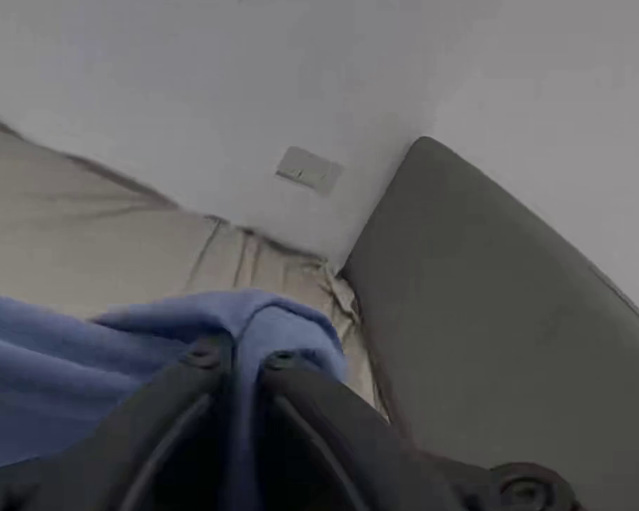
Looking at this photo, what's the depth of the spot at pixel (217, 214)?
=> approximately 1.204 metres
Give me the depth of the spot at pixel (289, 291).
=> approximately 1.090 metres
Would the spot at pixel (423, 108) be more than 2 metres from the camera in this shot?
=> nope
Which is farther out, the spot at pixel (200, 254) or the spot at pixel (372, 231)?
=> the spot at pixel (372, 231)
Checking: how far is the spot at pixel (368, 256) from my camera right now?
=> approximately 1.194 metres
Depth to the spot at pixel (265, 198), please.
=> approximately 1.200 metres
